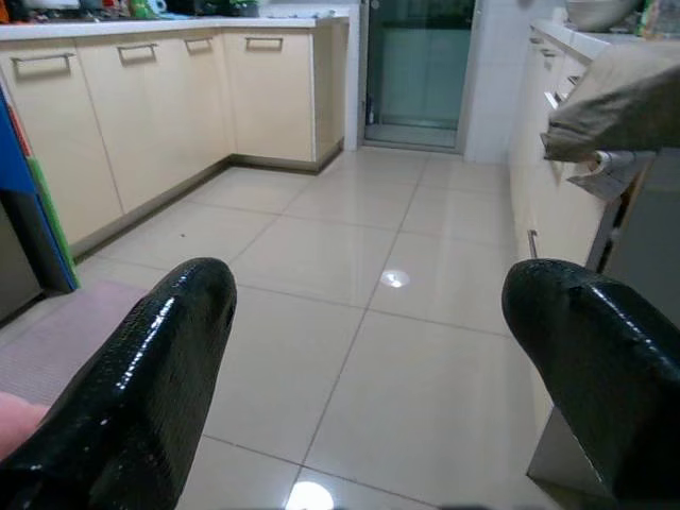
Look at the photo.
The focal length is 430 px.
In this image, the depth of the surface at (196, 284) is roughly 0.083 m.
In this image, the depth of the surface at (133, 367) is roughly 0.061 m.
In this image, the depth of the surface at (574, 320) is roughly 0.079 m.
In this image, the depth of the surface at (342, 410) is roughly 1.015 m.
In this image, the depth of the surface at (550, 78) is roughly 1.225 m.
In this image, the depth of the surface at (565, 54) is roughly 1.076 m.
